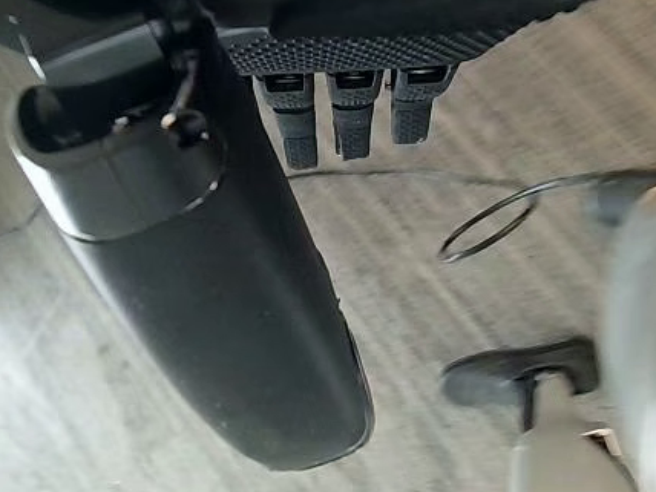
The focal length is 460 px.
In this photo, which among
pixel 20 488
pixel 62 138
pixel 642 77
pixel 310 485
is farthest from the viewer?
pixel 20 488

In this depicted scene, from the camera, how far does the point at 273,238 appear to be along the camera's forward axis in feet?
0.206

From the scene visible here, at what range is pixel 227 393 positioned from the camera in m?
0.073

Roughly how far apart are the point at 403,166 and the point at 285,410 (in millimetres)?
557

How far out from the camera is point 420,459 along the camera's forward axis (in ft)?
2.235

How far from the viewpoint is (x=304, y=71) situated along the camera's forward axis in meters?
0.074

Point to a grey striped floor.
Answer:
[610,71]

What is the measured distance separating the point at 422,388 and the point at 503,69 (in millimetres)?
424

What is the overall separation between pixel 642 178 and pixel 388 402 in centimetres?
42.5

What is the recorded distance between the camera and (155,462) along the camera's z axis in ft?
2.884

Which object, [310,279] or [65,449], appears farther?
[65,449]

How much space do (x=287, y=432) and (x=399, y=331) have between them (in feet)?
1.932

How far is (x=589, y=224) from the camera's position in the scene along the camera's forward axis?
0.560 meters

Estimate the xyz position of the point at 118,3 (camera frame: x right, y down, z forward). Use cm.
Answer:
(-2.2, -2.6, 4.7)

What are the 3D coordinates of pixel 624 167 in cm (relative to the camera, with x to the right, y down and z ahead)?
(33.2, -8.9, 53.7)

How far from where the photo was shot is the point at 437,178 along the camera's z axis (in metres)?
0.598

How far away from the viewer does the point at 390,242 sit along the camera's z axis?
635 millimetres

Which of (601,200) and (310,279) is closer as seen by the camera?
(310,279)
